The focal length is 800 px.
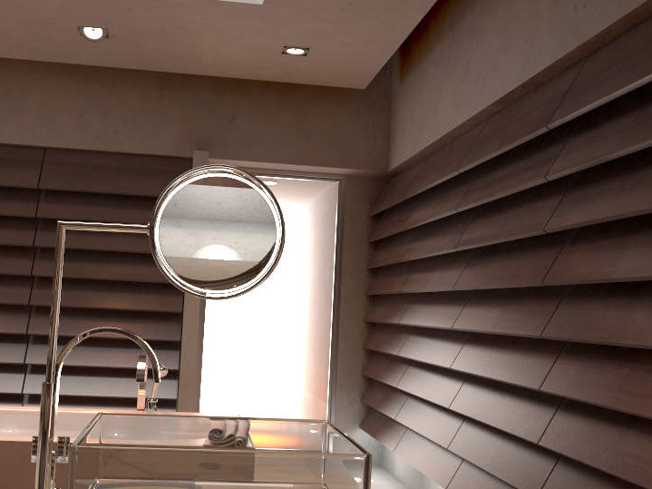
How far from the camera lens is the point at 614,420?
2.53m

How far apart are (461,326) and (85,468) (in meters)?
2.86

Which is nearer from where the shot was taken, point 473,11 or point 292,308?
point 473,11

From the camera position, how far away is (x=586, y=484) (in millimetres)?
2634

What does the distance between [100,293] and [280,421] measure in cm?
405

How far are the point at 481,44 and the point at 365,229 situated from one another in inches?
85.2

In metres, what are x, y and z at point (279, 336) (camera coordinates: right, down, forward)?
(-0.33, 0.65, 5.72)

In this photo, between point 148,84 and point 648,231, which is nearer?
point 648,231

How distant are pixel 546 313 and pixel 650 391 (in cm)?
73

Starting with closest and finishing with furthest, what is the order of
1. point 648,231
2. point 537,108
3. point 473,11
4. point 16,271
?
point 648,231 → point 537,108 → point 473,11 → point 16,271

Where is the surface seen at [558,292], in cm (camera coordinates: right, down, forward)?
(85, 18, 299)

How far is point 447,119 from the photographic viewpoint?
14.4 feet

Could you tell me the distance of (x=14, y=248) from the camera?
520cm

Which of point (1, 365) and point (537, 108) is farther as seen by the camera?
point (1, 365)

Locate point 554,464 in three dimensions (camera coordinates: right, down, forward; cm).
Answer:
(81, 78, 288)

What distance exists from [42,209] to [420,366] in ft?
8.62

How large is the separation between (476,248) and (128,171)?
2555 millimetres

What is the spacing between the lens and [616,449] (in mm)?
2425

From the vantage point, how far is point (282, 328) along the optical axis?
5726 mm

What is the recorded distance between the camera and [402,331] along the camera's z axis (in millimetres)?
5031

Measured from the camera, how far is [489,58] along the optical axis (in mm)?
3813

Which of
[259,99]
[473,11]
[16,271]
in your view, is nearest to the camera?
[473,11]

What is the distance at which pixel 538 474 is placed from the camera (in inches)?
116
